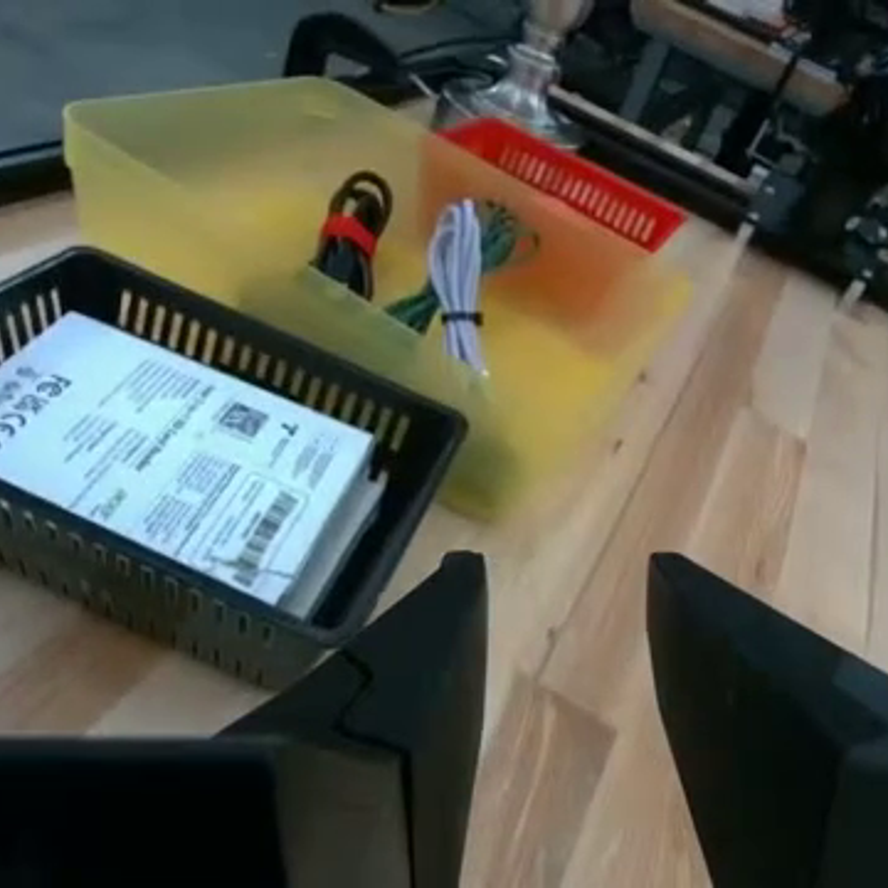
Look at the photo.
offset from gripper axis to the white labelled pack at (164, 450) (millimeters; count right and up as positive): -114, -28
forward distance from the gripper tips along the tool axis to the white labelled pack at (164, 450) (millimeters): 134
